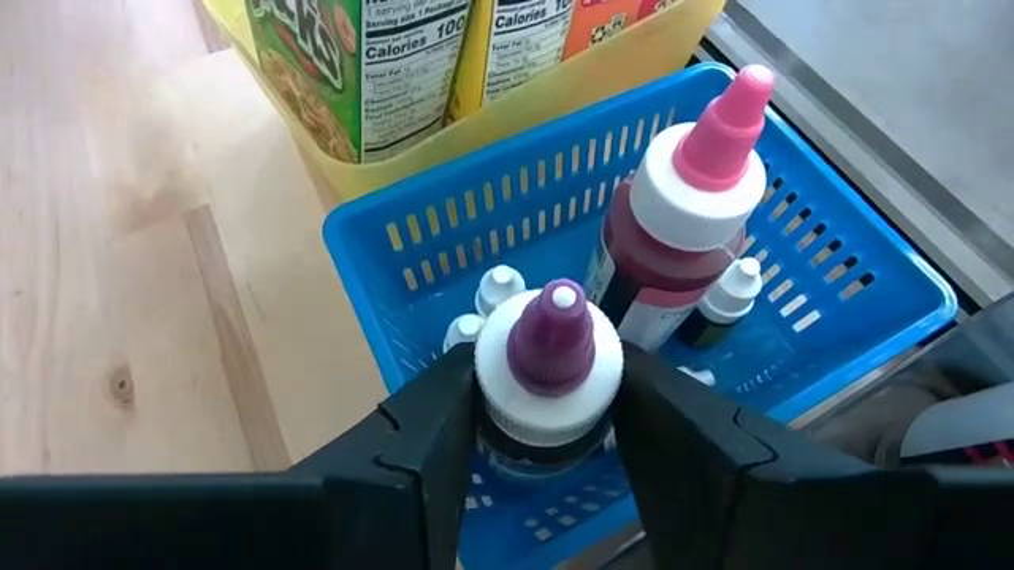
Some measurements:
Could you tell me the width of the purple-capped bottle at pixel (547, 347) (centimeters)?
2.5 cm

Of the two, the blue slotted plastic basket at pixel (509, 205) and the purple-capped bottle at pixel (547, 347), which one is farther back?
The blue slotted plastic basket

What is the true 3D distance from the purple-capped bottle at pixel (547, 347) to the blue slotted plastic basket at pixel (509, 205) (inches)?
4.4 in

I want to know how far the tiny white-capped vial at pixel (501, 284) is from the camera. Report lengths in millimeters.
160 mm

